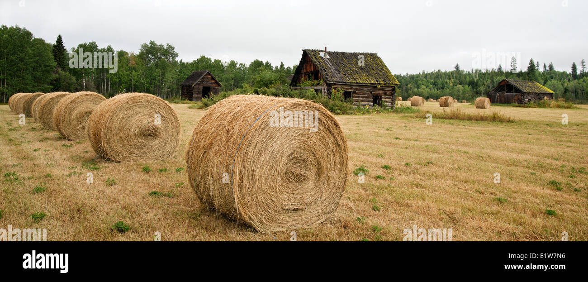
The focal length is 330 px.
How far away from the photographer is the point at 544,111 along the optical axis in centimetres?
3541

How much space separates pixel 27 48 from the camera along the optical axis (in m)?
51.7

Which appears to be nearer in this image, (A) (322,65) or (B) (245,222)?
(B) (245,222)

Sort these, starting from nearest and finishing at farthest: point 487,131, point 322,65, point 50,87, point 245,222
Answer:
1. point 245,222
2. point 487,131
3. point 322,65
4. point 50,87

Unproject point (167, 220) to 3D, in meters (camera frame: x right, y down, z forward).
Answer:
(-2.00, 1.25, 5.29)

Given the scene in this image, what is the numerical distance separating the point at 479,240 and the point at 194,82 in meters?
48.8

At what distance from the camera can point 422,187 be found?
24.0 feet

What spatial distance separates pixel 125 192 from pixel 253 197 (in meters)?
3.38

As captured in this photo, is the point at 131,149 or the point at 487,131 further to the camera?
the point at 487,131

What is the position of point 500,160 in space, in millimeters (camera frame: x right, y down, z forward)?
(6334, 584, 10289)

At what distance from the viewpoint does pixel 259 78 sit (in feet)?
120

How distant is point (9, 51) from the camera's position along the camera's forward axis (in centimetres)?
5025

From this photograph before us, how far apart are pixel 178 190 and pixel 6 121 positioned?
69.8ft

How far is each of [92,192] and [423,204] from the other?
6.42 m

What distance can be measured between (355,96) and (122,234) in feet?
92.4

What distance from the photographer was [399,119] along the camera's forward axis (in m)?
23.8

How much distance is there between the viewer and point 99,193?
6.62 m

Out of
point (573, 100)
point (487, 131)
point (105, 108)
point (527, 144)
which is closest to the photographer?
point (105, 108)

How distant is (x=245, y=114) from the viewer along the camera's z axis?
5.09 m

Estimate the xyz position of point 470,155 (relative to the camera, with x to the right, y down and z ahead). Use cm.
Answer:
(580, 46, 1102)

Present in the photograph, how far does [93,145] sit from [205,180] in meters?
6.47

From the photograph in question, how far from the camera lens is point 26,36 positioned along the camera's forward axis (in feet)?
175

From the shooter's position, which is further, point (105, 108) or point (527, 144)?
point (527, 144)
